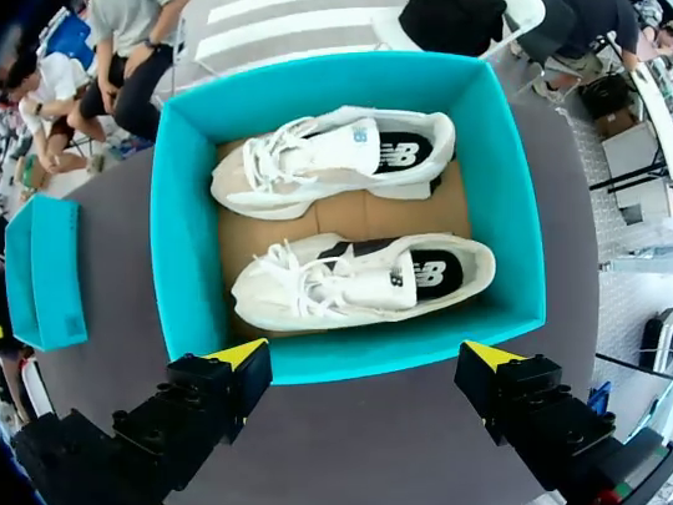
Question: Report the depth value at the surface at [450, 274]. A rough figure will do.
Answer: 29 centimeters

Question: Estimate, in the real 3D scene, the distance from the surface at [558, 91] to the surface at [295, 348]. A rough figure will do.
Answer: 201 centimeters

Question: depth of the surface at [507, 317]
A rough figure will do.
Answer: 24 centimeters

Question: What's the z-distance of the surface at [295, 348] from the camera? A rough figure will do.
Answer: 28 centimeters

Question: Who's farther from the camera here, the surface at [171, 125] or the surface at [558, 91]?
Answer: the surface at [558, 91]

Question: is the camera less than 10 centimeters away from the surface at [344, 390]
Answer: no

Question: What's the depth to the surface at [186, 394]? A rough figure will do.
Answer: 6 centimeters

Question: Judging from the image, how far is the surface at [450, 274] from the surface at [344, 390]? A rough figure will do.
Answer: 22 centimeters

